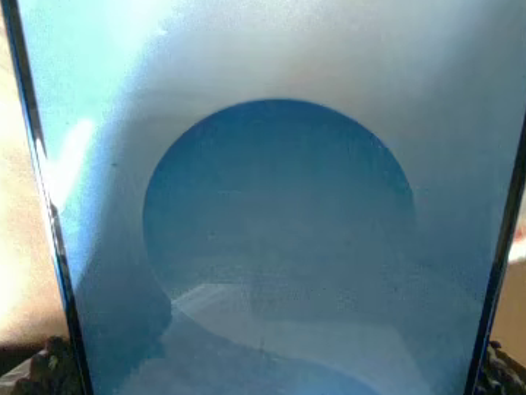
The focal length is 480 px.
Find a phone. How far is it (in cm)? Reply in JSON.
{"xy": [282, 84], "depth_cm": 6.7}
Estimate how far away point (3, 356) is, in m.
0.45
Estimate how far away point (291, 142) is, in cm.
7.0
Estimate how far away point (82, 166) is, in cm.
7.2
